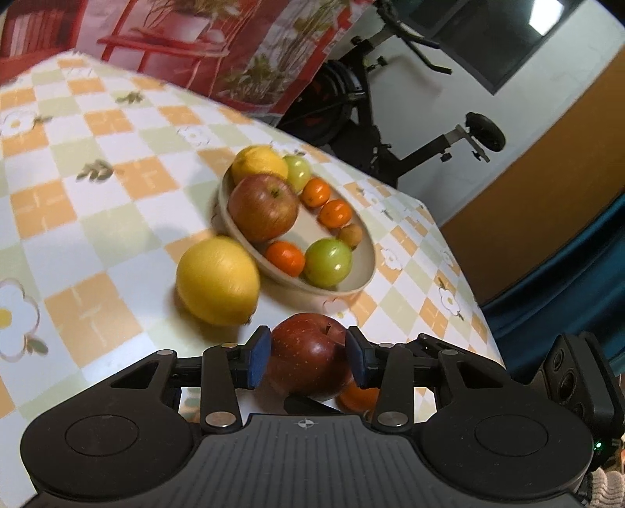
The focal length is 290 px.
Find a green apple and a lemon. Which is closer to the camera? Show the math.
Green apple: pixel (328, 256), depth ≈ 26.6 cm
Lemon: pixel (218, 279), depth ≈ 17.6 cm
Comparison: 17.6 < 26.6
Closer: lemon
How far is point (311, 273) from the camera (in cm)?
26.9
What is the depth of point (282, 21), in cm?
76.4
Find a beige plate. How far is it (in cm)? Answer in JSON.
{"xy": [307, 230], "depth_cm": 33.6}
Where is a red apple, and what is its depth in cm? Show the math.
Position in the image: (263, 207)
Edges: (243, 178), (283, 234)
Span in pixels = sqrt((283 - 243)^2 + (234 - 178)^2) = 69 px
True span ≈ 5.9 cm
Distance = focal length * true span / span in pixels = 290 * 5.9 / 69 = 24.8 cm
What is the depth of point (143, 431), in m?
0.049
